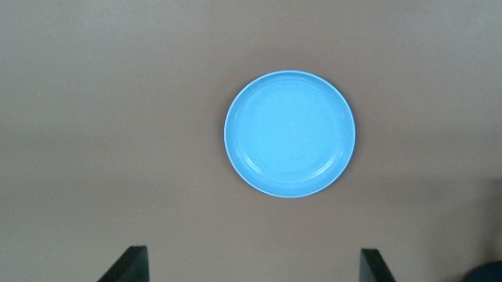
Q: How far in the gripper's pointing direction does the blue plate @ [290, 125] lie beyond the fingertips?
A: 40.2 cm
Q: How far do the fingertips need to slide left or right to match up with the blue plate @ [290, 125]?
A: 2.9 cm to the right
